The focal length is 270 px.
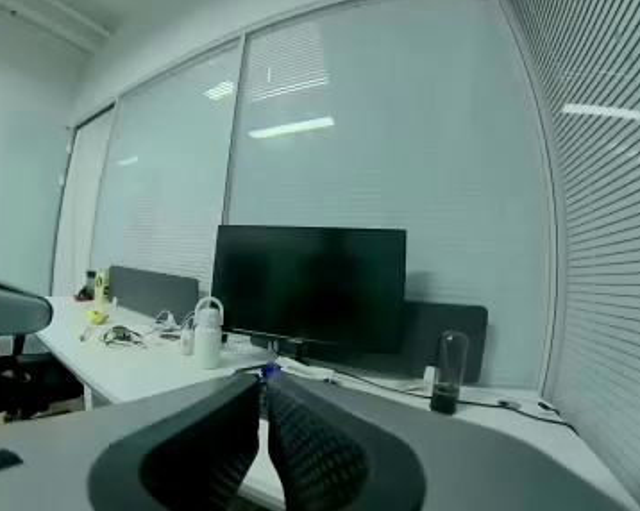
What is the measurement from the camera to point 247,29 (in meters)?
1.24

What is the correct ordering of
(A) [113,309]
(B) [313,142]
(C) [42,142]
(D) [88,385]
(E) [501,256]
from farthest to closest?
(C) [42,142]
(A) [113,309]
(B) [313,142]
(E) [501,256]
(D) [88,385]

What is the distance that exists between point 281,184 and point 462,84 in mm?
818

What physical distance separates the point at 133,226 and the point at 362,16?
1.72m

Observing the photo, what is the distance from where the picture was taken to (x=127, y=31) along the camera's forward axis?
72.34 inches

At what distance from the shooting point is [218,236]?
0.88m

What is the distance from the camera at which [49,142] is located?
1818 mm

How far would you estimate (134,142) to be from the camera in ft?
4.94

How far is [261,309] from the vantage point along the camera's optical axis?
0.83m

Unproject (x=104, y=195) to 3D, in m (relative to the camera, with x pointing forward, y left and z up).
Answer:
(1.573, 1.575, 0.445)

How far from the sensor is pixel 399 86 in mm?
968

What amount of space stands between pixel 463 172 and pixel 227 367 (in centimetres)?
100.8

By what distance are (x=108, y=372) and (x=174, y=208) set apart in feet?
3.12

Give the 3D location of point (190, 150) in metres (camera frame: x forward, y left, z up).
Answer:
(1.297, 0.693, 0.577)

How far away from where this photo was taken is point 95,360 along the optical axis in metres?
0.62

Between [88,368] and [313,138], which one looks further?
[313,138]

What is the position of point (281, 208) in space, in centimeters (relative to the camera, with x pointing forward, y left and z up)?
(109.0, 15.5, 19.5)

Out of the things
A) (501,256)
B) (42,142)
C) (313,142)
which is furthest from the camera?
(42,142)

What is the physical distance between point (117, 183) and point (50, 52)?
244.9 cm

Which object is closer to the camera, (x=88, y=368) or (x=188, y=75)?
(x=88, y=368)

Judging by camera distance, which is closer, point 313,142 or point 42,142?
point 313,142

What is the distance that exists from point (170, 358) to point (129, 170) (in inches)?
55.75

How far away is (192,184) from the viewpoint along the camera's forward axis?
126.4 centimetres
